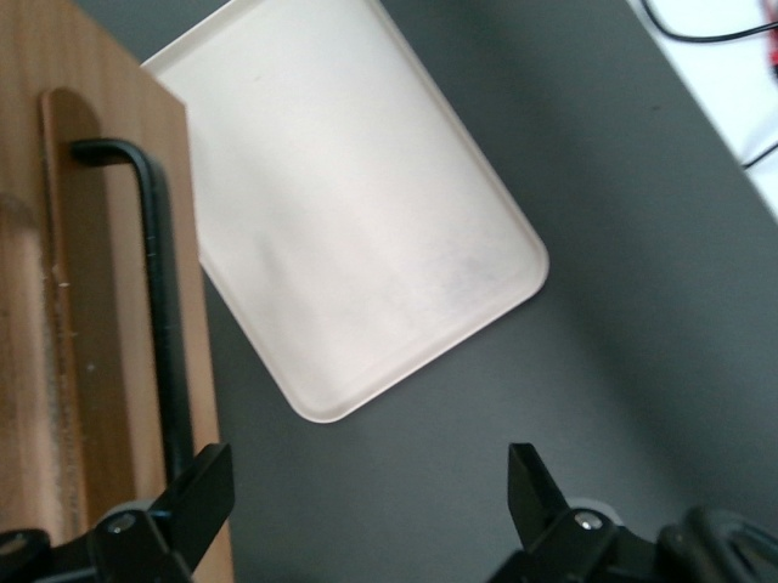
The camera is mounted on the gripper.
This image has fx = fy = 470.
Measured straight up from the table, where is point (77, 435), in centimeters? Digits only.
28.5
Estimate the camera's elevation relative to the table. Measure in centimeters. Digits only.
43.9
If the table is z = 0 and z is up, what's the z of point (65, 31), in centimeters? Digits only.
25.4
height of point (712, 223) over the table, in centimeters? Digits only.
0.0
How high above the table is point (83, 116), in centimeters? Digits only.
25.2
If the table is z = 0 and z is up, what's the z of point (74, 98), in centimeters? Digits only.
25.5
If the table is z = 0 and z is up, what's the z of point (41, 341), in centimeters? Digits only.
28.5
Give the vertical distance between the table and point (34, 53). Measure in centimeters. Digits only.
27.0
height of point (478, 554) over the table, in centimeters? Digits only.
0.0
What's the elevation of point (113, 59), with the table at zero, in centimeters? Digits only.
22.5
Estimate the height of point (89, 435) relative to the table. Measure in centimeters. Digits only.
28.0
